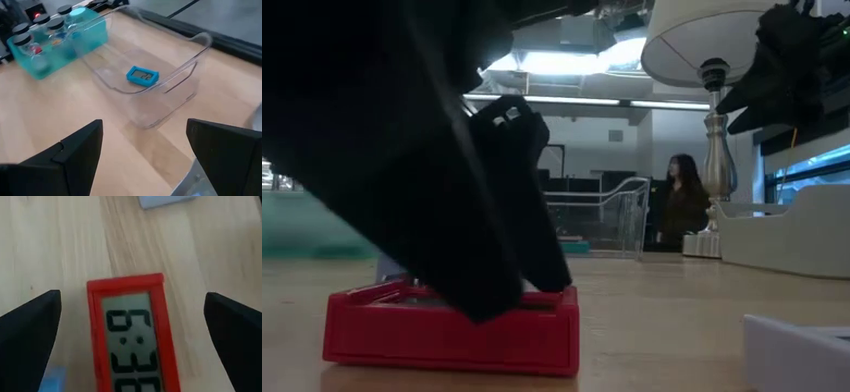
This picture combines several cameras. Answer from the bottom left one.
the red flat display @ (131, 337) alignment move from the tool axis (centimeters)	0.0 left, 1.5 down
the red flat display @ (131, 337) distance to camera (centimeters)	11.0
